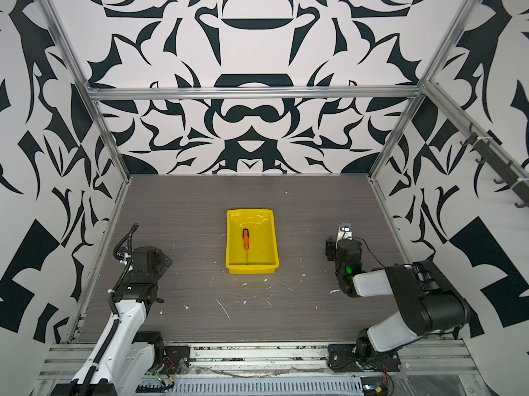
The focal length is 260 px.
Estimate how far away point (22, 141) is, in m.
0.681
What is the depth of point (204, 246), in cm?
99.7
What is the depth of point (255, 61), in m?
0.890
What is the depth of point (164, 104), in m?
1.009
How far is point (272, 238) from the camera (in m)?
0.940
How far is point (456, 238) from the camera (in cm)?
81.6
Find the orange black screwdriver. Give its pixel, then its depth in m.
(246, 233), 1.001 m
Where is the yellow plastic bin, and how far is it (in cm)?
(262, 259), 96.7 cm
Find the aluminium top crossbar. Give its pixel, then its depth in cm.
(221, 93), 96.9 cm
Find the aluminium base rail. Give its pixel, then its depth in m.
(418, 358), 0.770 m
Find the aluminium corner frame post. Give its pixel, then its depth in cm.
(67, 47), 82.4 cm
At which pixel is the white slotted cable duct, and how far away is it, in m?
(179, 386), 0.715 m
